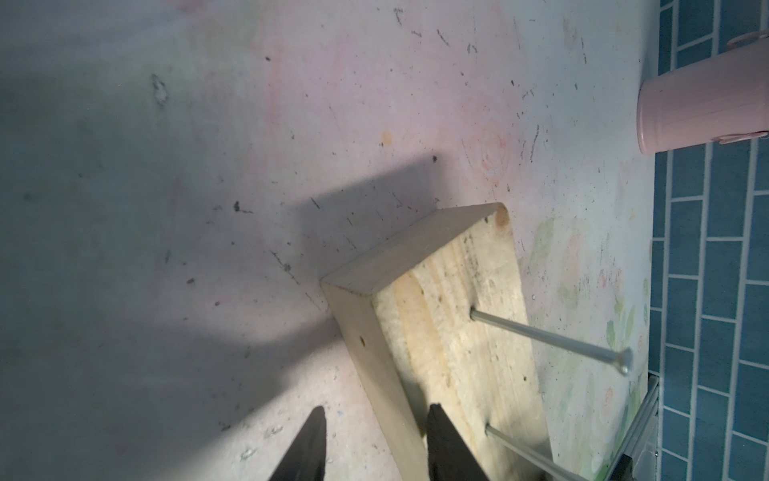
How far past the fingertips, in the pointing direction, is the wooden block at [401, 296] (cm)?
0.9 cm
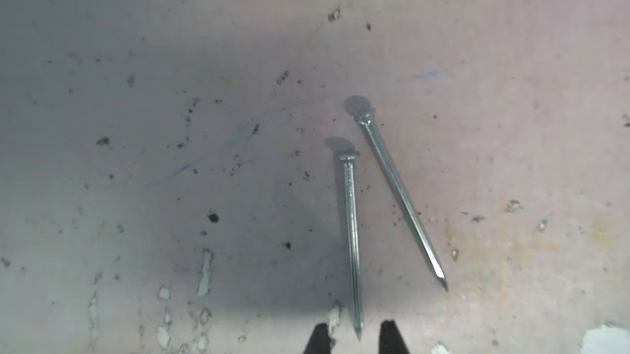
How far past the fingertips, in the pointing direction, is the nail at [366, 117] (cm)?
2.7 cm
